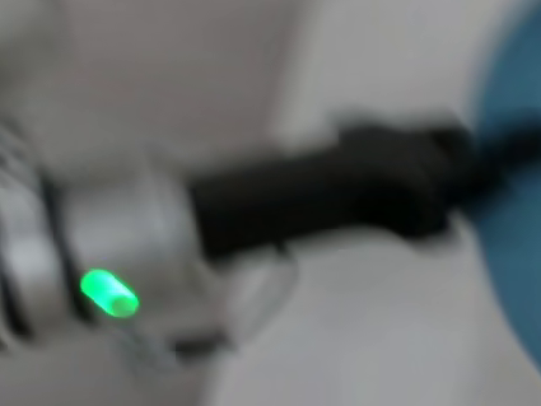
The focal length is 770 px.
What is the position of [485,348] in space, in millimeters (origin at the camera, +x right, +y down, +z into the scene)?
(119, 80, 443)

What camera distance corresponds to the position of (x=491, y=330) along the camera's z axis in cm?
44.3

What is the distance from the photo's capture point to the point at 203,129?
1.149 metres

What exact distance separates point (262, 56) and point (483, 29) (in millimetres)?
429

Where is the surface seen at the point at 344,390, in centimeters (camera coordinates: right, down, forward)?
(5.2, 13.2, 55.9)

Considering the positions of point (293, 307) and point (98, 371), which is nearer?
point (293, 307)

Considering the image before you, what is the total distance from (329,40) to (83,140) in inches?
16.51

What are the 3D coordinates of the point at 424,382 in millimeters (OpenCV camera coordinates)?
(93, 109, 483)

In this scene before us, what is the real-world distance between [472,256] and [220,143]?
2.436 feet

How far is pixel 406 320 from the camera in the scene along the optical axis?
1.694ft

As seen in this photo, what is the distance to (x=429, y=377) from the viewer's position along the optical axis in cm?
47.9

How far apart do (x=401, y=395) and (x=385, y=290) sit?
0.078m

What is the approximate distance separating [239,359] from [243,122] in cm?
52.1

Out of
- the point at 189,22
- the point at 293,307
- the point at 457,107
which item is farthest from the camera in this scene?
the point at 189,22

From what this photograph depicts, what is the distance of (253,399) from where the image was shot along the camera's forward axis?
0.680 metres

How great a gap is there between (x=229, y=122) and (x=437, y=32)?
2.046ft

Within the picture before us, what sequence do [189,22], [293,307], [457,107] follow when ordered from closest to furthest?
[457,107] < [293,307] < [189,22]

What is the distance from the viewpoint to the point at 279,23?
2.724 ft

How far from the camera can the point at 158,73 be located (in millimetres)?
1068

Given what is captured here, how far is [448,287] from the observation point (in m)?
0.488

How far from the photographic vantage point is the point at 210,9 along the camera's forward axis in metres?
0.831

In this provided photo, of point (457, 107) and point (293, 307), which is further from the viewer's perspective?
point (293, 307)

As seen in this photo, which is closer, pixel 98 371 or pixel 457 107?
pixel 457 107
